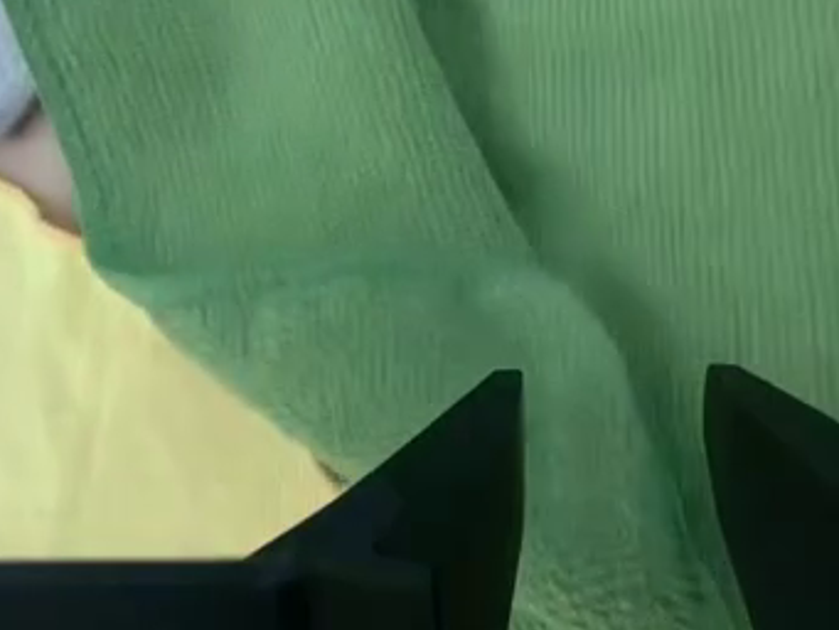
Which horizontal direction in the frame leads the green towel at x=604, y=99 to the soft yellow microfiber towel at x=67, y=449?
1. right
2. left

2

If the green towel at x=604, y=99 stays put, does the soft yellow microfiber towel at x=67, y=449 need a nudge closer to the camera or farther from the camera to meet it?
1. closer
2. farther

1

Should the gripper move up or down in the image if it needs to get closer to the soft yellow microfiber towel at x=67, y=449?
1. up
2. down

2

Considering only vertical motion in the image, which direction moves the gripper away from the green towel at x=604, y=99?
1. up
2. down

2

